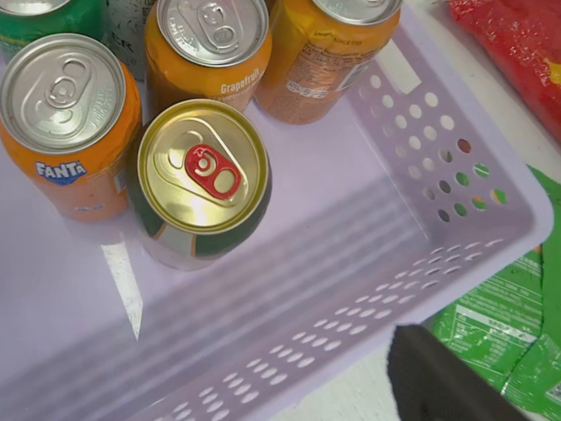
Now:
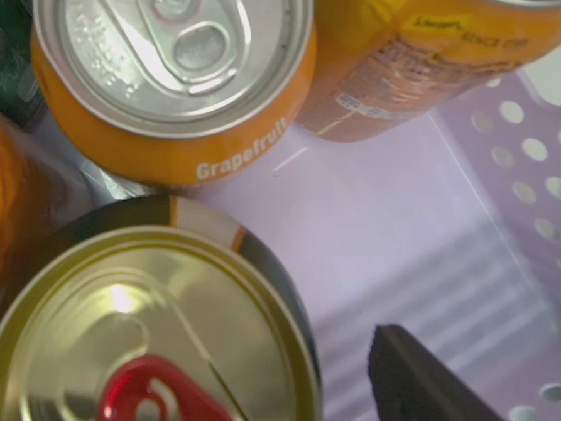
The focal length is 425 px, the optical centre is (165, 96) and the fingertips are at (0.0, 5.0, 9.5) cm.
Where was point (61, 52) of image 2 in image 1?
[166, 36]
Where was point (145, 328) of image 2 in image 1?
[201, 136]
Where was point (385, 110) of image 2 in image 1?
[311, 89]
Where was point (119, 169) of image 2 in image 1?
[186, 90]
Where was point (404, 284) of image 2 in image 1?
[335, 211]
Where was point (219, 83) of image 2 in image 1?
[231, 49]
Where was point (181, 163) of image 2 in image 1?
[215, 82]
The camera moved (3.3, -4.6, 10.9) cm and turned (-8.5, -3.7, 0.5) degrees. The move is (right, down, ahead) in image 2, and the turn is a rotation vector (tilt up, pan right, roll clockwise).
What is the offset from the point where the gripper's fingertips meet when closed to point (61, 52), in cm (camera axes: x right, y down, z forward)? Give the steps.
Same point in image 1: (166, 36)
Lens distortion: small
Without the rotation = (166, 36) rotated by (8.5, 3.7, -0.5) degrees = (193, -31)
Disparity in x = 193 - 61 = 132 px
Pixels from centre = 193 - 165 = 28 px
Depth = (focal length × move right - pixels from centre × move ahead) / disparity = (425 × 3.3 - 28 × 10.9) / 132 = (1402.5 - 305.2) / 132 = 1097.3 / 132 = 8.3 cm
Right of the camera = (x - centre x) × depth / focal length = (61 - 165) × 8.3 / 425 = -2.0 cm
Down from the camera = (y - centre y) × depth / focal length = (52 - 96) × 8.3 / 425 = -0.9 cm
Offset = (right, down, depth) - fingertips = (-2.0, -0.9, 8.3) - (0.0, 5.0, 9.5) = (-2.0, -5.9, -1.2) cm
Between the fingers? no
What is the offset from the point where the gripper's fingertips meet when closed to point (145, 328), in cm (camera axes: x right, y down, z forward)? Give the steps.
Same point in image 1: (201, 136)
Lens distortion: small
Without the rotation = (201, 136) rotated by (8.5, 3.7, -0.5) degrees = (229, 72)
Disparity in y = 72 - 328 = -256 px
Pixels from centre = 72 - 96 = -24 px
Depth = (focal length × move down - pixels from centre × move ahead) / disparity = (425 × (-4.6) - (-24) × 10.9) / (-256) = (-1955 - (-261.6)) / (-256) = -1693.4 / (-256) = 6.6 cm
Right of the camera ≈ -0.3 cm
Down from the camera ≈ 3.4 cm
Offset = (right, down, depth) - fingertips = (-0.3, 3.4, 6.6) - (0.0, 5.0, 9.5) = (-0.3, -1.6, -2.9) cm
Between the fingers? no
